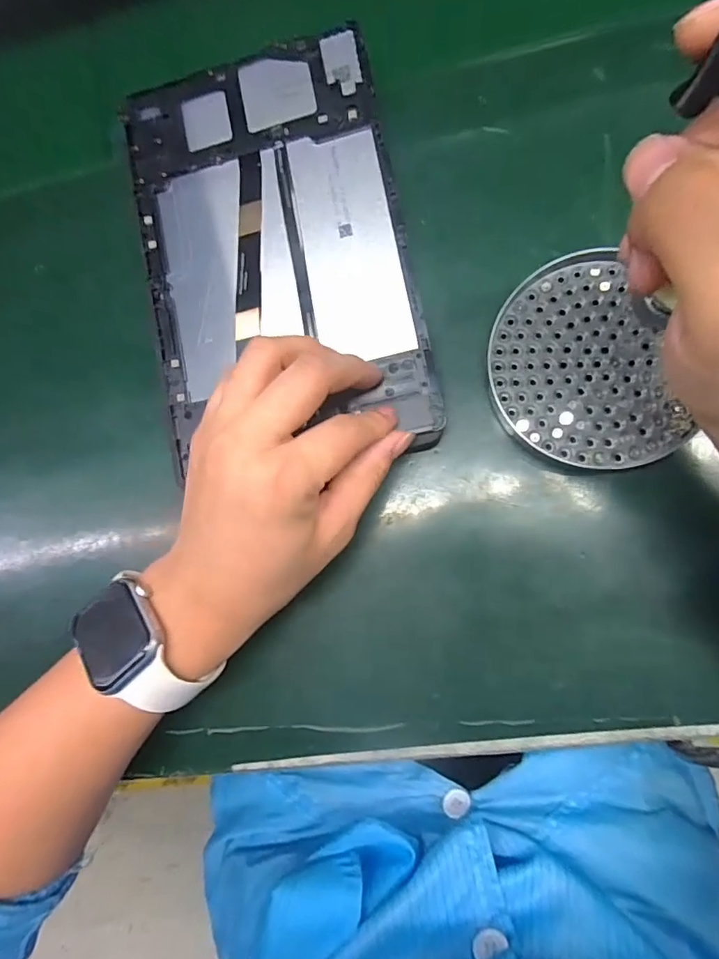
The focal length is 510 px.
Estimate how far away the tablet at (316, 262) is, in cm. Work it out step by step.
Opposite edges: (344, 26), (412, 448)
Physical span ≈ 24.6 cm
Span in the image = √((412 − 344)² + (448 − 26)²) = 427 px
Depth = focal length × physical span / span in the image = 510 × 24.6 / 427 = 29.4 cm
